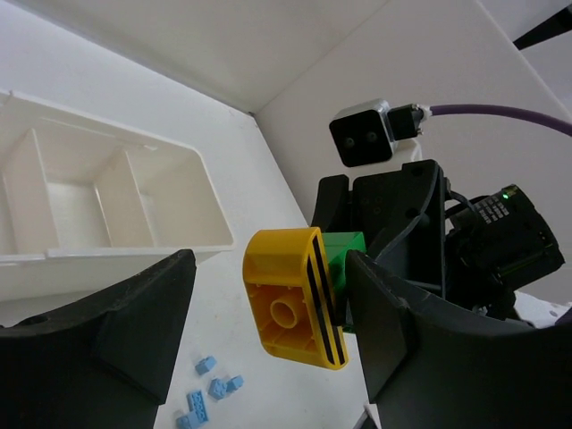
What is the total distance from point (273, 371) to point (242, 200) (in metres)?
0.302

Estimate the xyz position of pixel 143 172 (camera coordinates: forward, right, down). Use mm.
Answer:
(412, -171, -56)

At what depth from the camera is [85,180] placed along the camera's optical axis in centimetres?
37.8

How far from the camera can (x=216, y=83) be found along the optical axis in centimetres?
77.9

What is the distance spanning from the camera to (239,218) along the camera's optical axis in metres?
0.602

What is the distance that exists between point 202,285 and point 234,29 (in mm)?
503

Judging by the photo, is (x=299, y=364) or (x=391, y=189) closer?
(x=391, y=189)

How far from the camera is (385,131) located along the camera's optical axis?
0.812 feet

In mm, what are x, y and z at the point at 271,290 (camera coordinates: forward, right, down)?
(148, -7, 30)

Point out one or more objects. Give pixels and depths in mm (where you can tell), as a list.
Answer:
- yellow lego (286, 304): 141 mm
- green lego (344, 250)

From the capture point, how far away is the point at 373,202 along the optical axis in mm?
237

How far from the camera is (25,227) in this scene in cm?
28.7

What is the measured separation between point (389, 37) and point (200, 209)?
0.641m

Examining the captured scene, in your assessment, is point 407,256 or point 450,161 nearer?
point 407,256

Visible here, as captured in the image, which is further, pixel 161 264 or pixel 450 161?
pixel 450 161

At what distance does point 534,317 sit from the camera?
0.300 meters

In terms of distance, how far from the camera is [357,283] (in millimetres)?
125

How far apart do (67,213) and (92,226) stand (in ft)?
0.087
